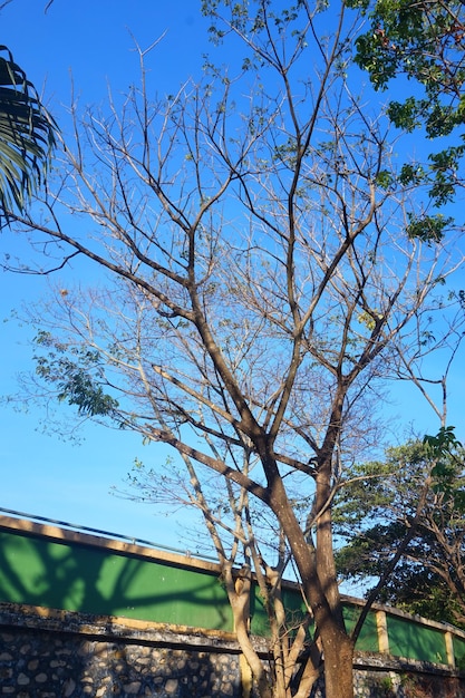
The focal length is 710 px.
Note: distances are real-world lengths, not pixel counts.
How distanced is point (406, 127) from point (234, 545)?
6.52 m

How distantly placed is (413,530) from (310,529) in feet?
5.62

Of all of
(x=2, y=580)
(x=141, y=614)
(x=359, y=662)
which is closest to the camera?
(x=2, y=580)

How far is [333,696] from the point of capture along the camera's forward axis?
775 centimetres

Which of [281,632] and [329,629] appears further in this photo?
[281,632]

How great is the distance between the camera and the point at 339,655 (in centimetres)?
784

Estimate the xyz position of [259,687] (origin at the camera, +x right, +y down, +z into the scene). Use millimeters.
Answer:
(365, 4610, 9719)

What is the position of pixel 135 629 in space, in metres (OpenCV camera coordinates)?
(-1.18, 3.40, 8.66)

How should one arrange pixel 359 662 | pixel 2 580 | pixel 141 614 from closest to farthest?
pixel 2 580 → pixel 141 614 → pixel 359 662

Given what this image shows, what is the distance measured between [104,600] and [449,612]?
15153 millimetres

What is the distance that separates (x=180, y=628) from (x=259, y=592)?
6.15 ft

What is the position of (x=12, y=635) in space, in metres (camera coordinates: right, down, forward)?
(-2.31, 3.01, 7.50)

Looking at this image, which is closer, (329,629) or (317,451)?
(329,629)

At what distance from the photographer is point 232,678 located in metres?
9.88

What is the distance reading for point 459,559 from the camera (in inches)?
682

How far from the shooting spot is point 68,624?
7.91 m

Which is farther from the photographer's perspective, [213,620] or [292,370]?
[213,620]

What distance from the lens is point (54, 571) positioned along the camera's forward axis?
27.0 feet

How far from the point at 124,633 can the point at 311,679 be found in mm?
3028

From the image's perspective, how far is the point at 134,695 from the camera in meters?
8.47

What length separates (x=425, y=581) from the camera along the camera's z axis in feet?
72.2

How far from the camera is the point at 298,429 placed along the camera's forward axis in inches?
405

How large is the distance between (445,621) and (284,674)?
12.8 metres
